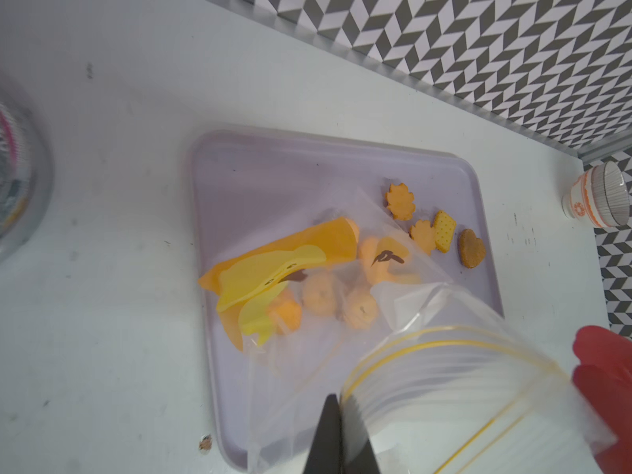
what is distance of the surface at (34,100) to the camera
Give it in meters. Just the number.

0.199

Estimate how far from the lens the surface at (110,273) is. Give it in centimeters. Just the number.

19.8

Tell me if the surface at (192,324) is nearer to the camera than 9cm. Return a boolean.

false

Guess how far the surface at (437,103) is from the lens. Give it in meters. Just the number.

0.412

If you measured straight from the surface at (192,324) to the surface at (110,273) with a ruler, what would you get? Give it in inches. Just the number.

2.7

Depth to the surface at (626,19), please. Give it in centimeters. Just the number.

33.5

